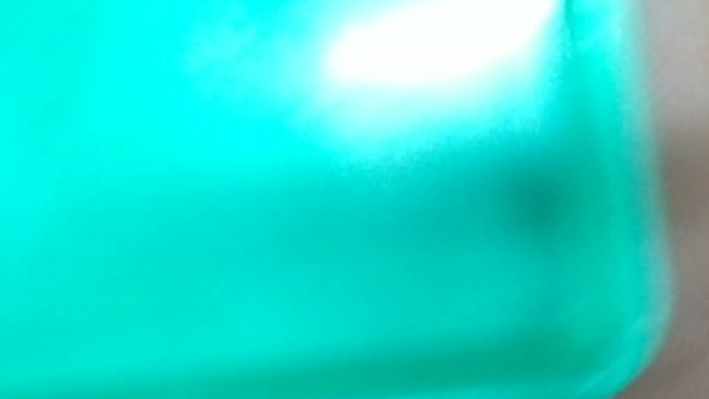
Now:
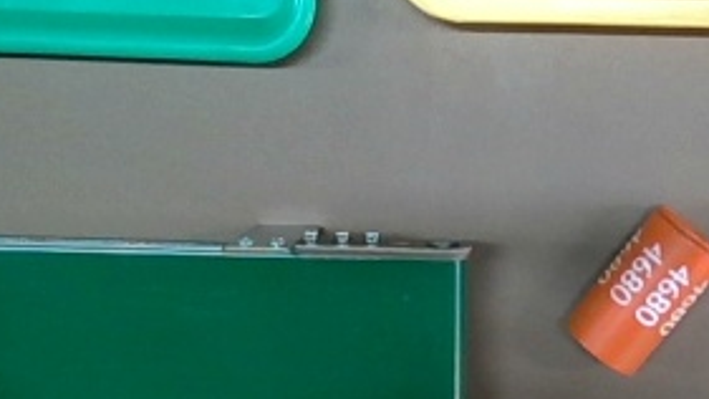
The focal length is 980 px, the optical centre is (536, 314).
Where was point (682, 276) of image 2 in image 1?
out of view
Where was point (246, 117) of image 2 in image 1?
out of view
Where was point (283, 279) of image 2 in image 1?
out of view
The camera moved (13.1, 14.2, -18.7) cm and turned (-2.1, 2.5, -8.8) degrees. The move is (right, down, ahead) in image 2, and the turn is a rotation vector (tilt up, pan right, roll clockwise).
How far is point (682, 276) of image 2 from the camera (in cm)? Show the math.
Match in image 1: out of view, so can't triangulate
Estimated depth ≈ 48.5 cm
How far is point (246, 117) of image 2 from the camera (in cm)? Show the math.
Match in image 1: out of view, so can't triangulate
Estimated depth ≈ 50.6 cm
